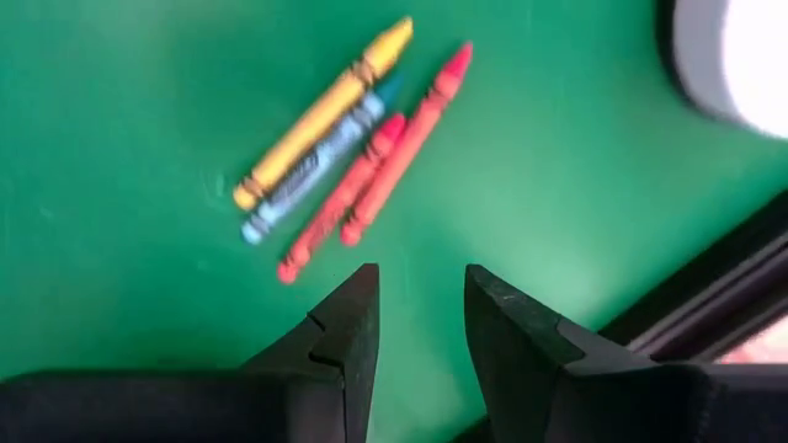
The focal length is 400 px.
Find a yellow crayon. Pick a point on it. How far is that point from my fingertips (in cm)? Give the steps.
Where the fingertips would meet: pixel (428, 287), depth ≈ 10.9 cm
Yellow crayon: pixel (371, 68), depth ≈ 14.6 cm
Forward = object depth − fingertip depth = 14.6 − 10.9 = 3.7 cm
Right of the fingertips ≈ -1.7 cm
Down from the fingertips ≈ -7.3 cm
Straight-line distance = √(forward² + right² + down²) = √(3.7² + (-1.7)² + (-7.3)²) = 8.4 cm
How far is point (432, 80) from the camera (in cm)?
15.5
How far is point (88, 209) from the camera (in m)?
0.160
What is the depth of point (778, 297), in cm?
22.8
